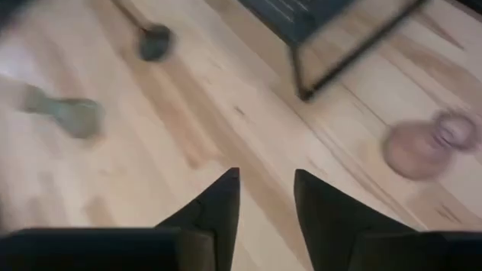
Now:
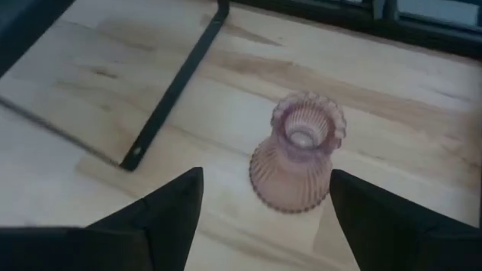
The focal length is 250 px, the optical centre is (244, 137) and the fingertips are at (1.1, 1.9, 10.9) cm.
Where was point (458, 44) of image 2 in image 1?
out of view
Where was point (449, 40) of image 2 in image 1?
out of view
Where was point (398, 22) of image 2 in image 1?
out of view
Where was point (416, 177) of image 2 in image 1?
out of view
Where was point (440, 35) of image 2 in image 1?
out of view
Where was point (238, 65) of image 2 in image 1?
[415, 55]
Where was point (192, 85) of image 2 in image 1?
[369, 58]
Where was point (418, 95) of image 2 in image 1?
out of view
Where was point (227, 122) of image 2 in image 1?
[385, 97]
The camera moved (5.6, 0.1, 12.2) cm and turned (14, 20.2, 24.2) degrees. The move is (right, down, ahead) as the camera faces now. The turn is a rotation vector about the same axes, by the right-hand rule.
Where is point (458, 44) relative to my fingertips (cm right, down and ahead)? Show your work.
Same point in image 1: out of view, so can't triangulate
Estimated depth ≈ 24.2 cm
Right of the camera ≈ 21.0 cm
Down from the camera ≈ -9.1 cm
From the fingertips = (right, down, depth) - fingertips = (21.0, -9.1, 24.2) - (1.1, 1.9, 10.9) = (19.9, -11.0, 13.3) cm
Would closing now pinch that exact spot? no
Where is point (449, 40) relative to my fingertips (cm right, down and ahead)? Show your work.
Same point in image 1: out of view, so can't triangulate
Estimated depth ≈ 24.3 cm
Right of the camera ≈ 20.2 cm
Down from the camera ≈ -9.5 cm
From the fingertips = (right, down, depth) - fingertips = (20.2, -9.5, 24.3) - (1.1, 1.9, 10.9) = (19.1, -11.4, 13.4) cm
Would closing now pinch that exact spot? no
